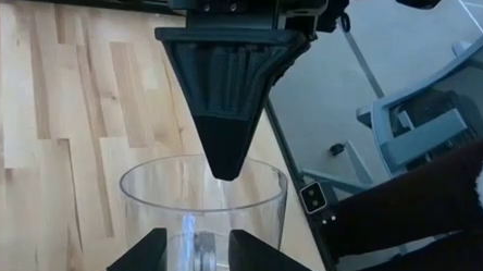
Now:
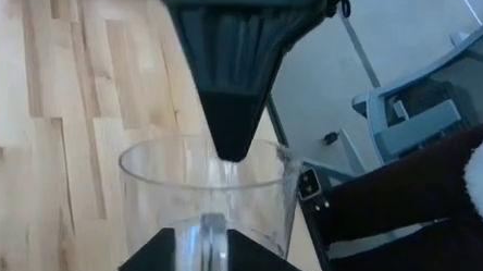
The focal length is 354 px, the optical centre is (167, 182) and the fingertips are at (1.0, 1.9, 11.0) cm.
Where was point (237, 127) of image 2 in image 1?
[229, 149]
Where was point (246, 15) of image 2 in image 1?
[234, 48]
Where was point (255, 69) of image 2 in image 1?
[244, 96]
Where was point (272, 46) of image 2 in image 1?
[258, 76]
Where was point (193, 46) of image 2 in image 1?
[186, 76]
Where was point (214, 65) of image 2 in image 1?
[207, 93]
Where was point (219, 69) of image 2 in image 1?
[211, 96]
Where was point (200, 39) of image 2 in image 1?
[193, 71]
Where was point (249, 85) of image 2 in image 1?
[239, 111]
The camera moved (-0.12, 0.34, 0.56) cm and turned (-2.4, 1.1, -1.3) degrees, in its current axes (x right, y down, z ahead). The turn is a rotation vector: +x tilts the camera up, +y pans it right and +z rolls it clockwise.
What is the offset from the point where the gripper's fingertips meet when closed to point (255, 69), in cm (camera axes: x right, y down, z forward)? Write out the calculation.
In image 1: (244, 96)
Lens distortion: small, but the parallax is too slight for a reliable depth
Estimated depth ≈ 14.2 cm
Right of the camera = (x - centre x) × depth / focal length = (255 - 167) × 14.2 / 354 = 3.5 cm
Down from the camera = (y - centre y) × depth / focal length = (69 - 182) × 14.2 / 354 = -4.5 cm
From the fingertips = (right, down, depth) - fingertips = (3.5, -4.5, 14.2) - (1.0, 1.9, 11.0) = (2.5, -6.4, 3.2) cm
If I closed now, would that point be between the fingertips? no
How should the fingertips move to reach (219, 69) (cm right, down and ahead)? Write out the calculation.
In image 1: (211, 96)
Lens distortion: small, but the parallax is too slight for a reliable depth
Estimated depth ≈ 14.8 cm
Right of the camera = (x - centre x) × depth / focal length = (219 - 167) × 14.8 / 354 = 2.2 cm
Down from the camera = (y - centre y) × depth / focal length = (69 - 182) × 14.8 / 354 = -4.7 cm
From the fingertips = (right, down, depth) - fingertips = (2.2, -4.7, 14.8) - (1.0, 1.9, 11.0) = (1.2, -6.6, 3.8) cm
If I closed now, would that point be between the fingertips? no
